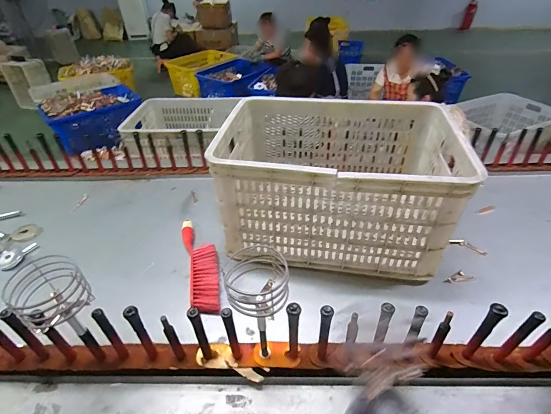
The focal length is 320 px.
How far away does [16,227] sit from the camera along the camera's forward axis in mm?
913

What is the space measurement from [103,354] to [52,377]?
101 millimetres

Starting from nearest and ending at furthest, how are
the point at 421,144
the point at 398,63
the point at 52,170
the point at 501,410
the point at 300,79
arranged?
the point at 501,410 → the point at 421,144 → the point at 52,170 → the point at 300,79 → the point at 398,63

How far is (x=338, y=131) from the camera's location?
0.87m

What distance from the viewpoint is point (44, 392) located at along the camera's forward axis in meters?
0.56

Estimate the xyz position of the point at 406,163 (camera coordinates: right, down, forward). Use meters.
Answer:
(0.367, -0.121, 0.887)

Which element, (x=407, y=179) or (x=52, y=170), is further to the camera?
(x=52, y=170)

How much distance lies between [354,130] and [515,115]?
2158mm

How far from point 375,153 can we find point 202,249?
539 mm

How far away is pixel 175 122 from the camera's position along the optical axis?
1.43 meters

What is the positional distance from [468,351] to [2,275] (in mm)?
1046

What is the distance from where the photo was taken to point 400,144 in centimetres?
86.2

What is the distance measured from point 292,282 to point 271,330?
0.13m

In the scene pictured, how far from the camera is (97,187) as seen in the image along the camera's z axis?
1017mm

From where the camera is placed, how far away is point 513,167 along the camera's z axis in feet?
3.33

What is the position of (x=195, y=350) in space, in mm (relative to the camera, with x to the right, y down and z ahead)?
(-148, 266, 587)

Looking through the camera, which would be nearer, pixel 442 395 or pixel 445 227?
pixel 442 395

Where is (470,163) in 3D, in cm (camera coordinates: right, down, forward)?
(35.9, -8.1, 58.3)

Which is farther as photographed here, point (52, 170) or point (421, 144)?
point (52, 170)

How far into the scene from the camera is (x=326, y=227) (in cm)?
68.4

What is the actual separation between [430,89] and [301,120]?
1056 mm

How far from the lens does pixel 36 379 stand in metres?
0.58

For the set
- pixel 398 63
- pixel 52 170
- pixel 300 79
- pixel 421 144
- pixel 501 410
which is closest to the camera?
pixel 501 410
